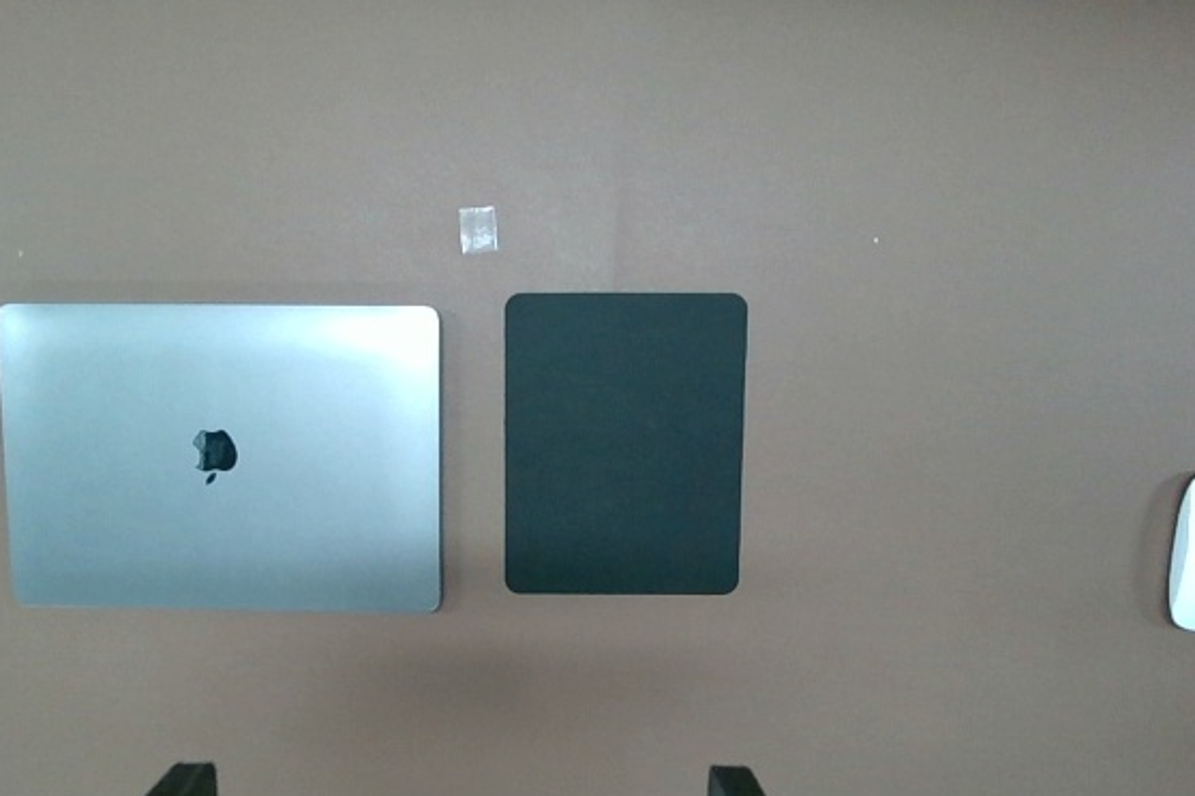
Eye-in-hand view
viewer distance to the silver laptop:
22.5 in
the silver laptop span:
12.0 in
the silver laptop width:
8.3 in
